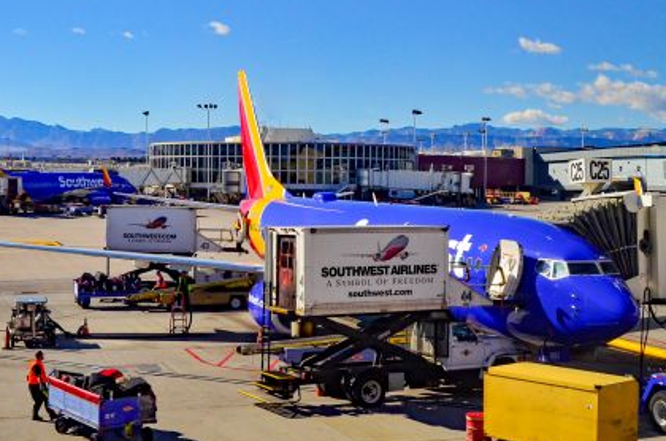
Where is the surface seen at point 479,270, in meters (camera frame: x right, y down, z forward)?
(4.07, 1.40, 26.98)

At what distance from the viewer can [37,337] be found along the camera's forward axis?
33.4 m

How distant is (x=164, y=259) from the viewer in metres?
33.7

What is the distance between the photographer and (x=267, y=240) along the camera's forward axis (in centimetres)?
2530

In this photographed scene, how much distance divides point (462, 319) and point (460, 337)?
1198 millimetres

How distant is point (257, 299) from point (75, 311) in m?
12.8

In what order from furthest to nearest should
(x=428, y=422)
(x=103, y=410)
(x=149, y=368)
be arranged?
1. (x=149, y=368)
2. (x=428, y=422)
3. (x=103, y=410)

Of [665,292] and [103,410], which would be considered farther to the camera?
[665,292]

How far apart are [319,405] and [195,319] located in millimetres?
15579

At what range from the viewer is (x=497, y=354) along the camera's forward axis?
87.8 feet

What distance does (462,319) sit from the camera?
27431mm

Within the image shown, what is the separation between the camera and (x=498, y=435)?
66.1 feet

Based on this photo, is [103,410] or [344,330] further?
[344,330]

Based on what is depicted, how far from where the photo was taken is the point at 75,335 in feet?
116

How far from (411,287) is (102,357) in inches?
464

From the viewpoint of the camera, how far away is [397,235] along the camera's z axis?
24724mm

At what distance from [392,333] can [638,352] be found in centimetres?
1174

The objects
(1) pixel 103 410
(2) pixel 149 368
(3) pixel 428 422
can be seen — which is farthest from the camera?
(2) pixel 149 368

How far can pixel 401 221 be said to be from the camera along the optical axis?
32.2 metres

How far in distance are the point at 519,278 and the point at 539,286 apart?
60 centimetres

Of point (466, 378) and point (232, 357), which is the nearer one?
point (466, 378)

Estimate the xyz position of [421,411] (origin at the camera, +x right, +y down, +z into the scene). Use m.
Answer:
(2.26, 4.91, 24.76)

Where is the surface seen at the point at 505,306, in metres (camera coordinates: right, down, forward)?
(4.57, 2.30, 25.79)
